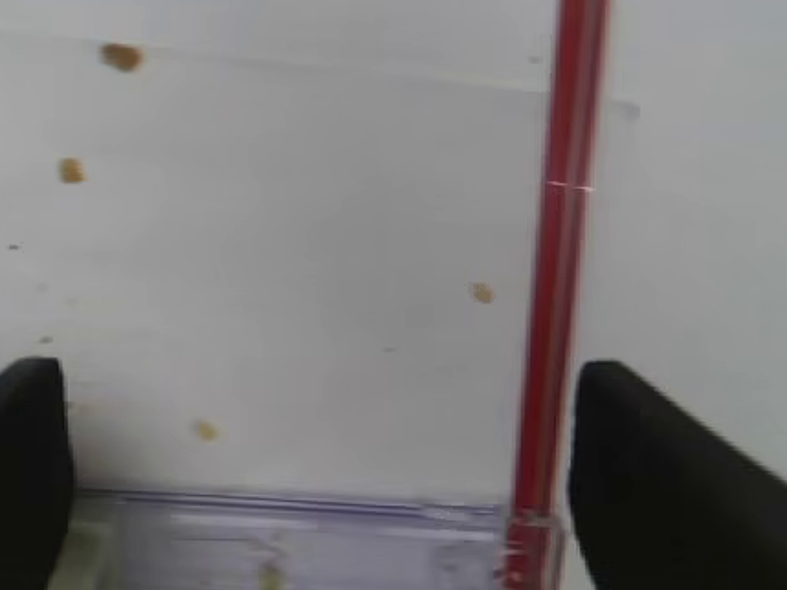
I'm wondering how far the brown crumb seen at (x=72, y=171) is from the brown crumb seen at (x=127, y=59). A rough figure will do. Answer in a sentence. I'd say 31 mm.
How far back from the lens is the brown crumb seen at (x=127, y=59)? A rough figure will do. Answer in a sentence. It's 204 mm away.
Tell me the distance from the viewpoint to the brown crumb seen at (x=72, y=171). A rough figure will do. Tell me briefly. 214 mm from the camera.
